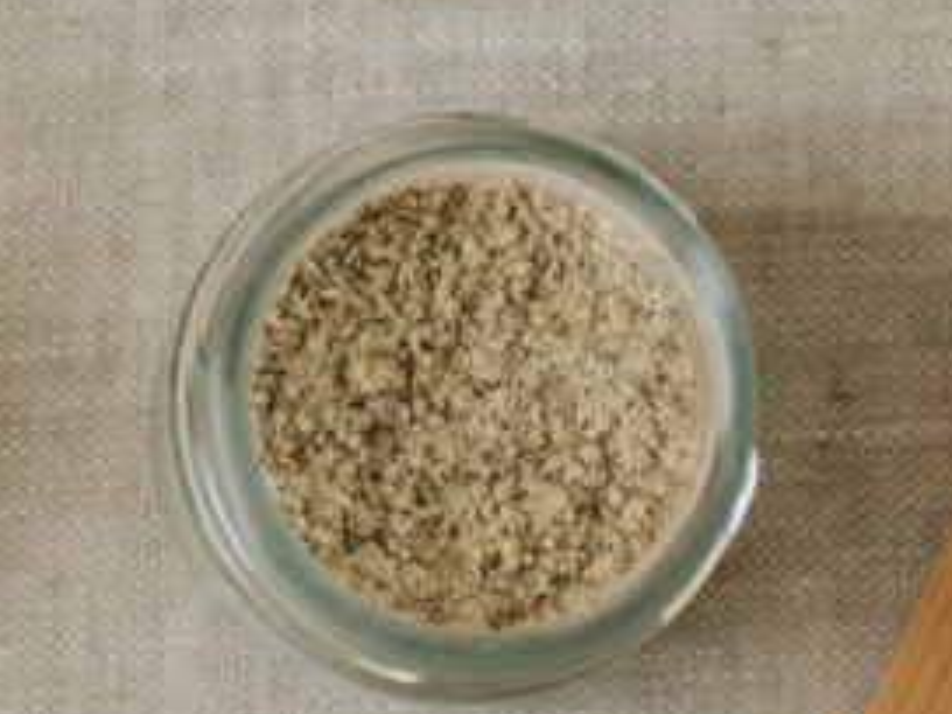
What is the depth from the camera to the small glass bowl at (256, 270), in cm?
44.6
